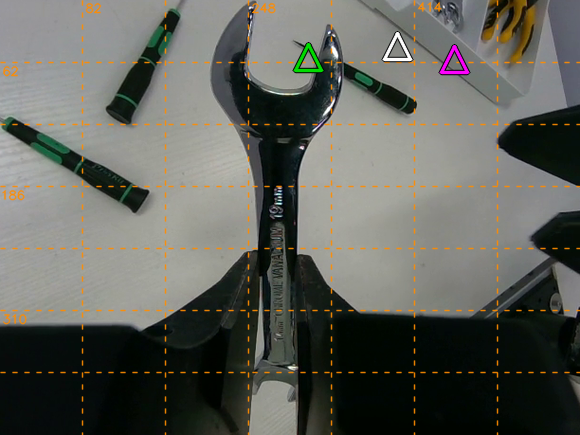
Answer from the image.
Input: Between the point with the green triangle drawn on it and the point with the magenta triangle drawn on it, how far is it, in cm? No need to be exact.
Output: 19 cm
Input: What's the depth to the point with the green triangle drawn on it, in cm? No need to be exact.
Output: 35 cm
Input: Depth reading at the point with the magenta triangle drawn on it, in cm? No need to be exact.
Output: 42 cm
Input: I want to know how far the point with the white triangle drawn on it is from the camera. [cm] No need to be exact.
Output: 40 cm
